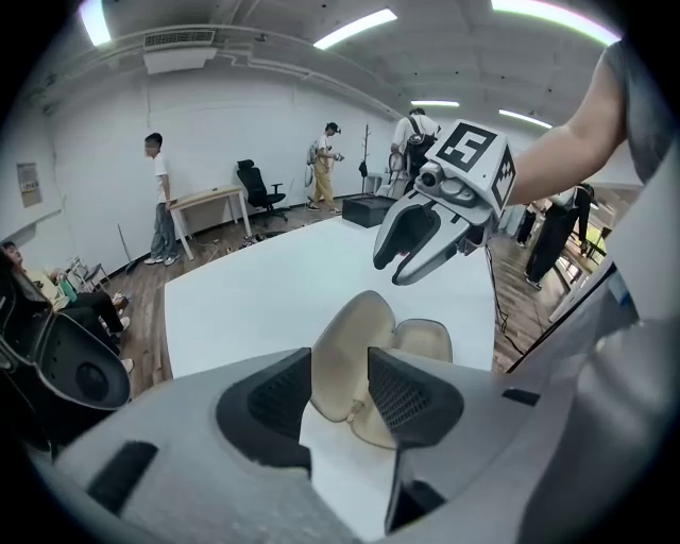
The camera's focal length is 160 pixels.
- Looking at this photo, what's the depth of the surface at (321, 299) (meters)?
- 0.30 meters
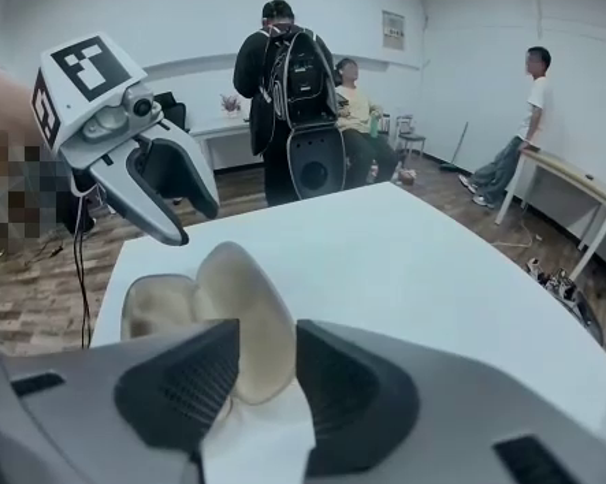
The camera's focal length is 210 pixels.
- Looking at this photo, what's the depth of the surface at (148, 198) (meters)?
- 0.12 meters
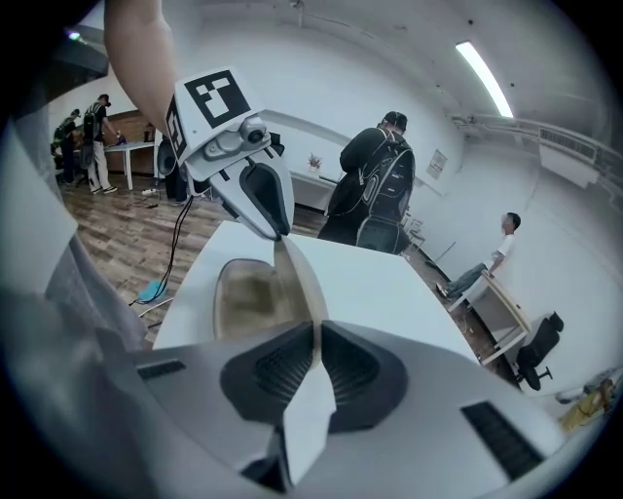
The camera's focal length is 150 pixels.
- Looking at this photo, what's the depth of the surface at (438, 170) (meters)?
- 2.39 meters
